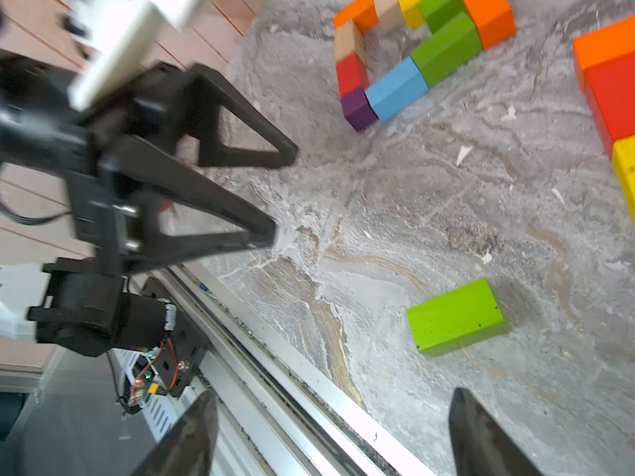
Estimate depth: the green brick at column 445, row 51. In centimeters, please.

Approx. 33.4 cm.

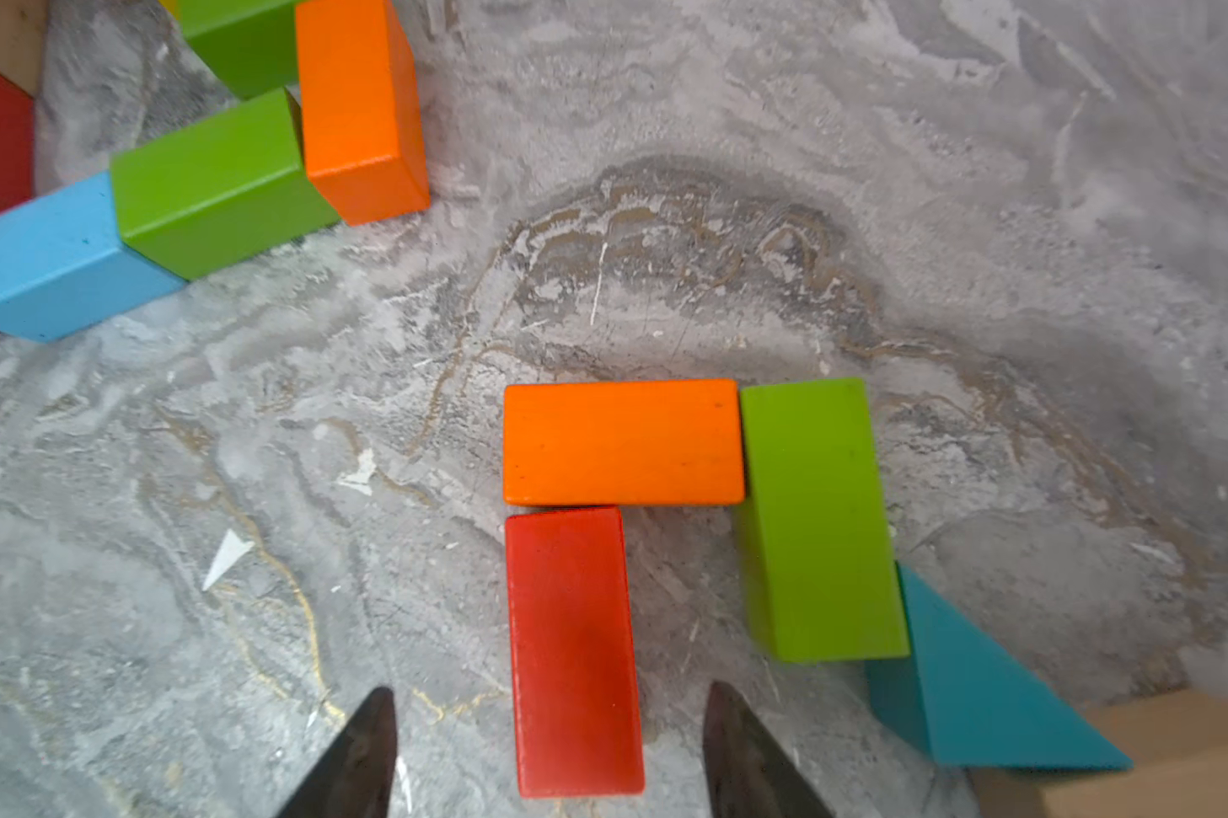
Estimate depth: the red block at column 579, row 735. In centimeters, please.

Approx. 13.1 cm.

